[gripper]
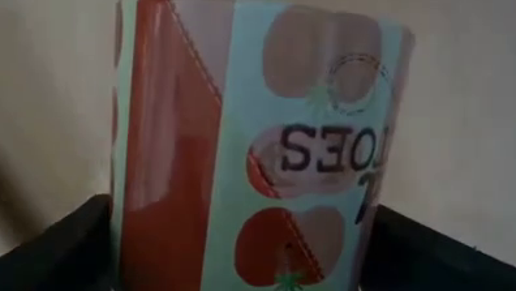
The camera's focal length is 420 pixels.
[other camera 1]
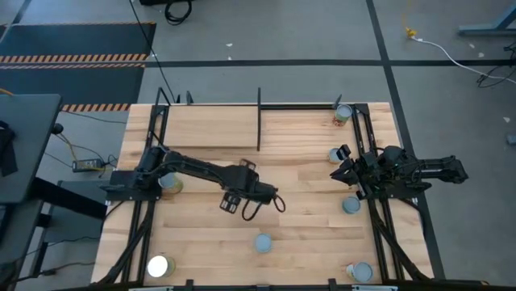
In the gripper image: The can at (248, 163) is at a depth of 7.1 centimeters.
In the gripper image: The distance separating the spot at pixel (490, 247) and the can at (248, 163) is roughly 21.7 centimeters.
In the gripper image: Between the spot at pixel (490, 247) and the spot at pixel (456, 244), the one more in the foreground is the spot at pixel (456, 244).
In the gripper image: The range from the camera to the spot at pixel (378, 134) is 8.0 centimeters.
